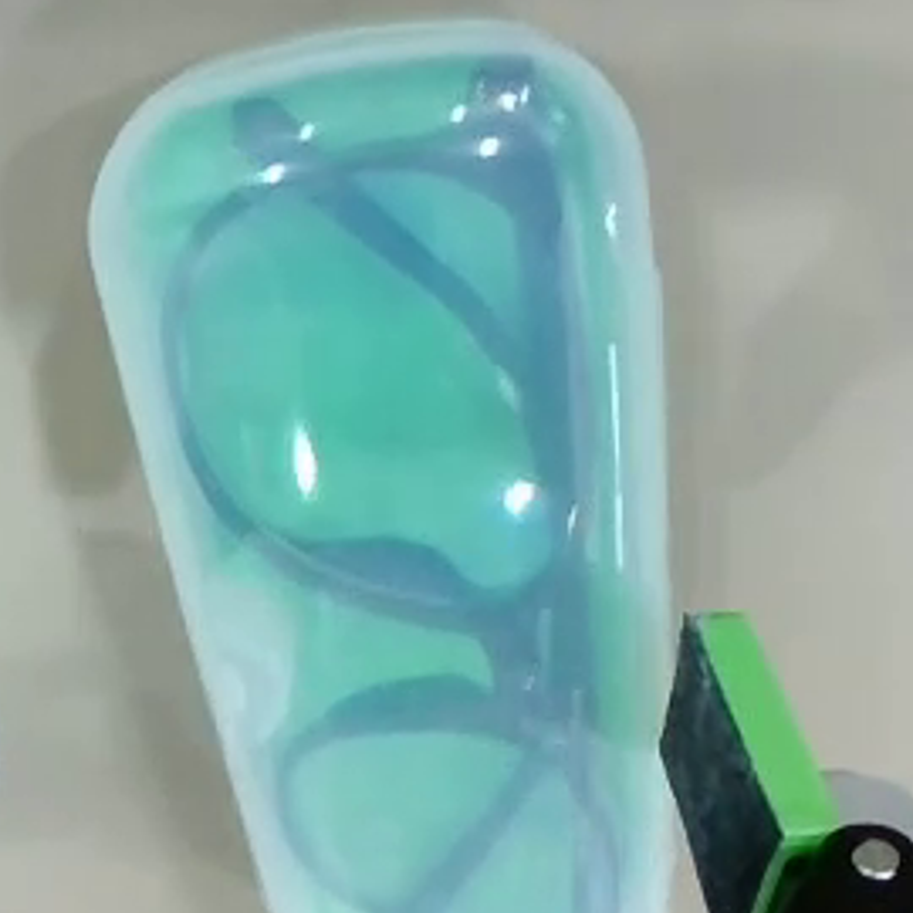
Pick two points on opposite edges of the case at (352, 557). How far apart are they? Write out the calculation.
True size ≈ 6.8 cm
Opposite edges: (173, 579), (666, 519)
Apparent size = sqrt((666 - 173)^2 + (579 - 519)^2) = 497 px
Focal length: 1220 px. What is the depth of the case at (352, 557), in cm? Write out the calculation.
Distance = focal length * true size / apparent size = 1220 * 6.8 / 497 = 16.7 cm
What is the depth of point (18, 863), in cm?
19.4
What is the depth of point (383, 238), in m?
0.144
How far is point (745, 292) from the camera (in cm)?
15.6
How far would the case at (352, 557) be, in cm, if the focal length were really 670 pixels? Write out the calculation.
Distance = focal length * true size / apparent size = 670 * 6.8 / 497 = 9.2 cm
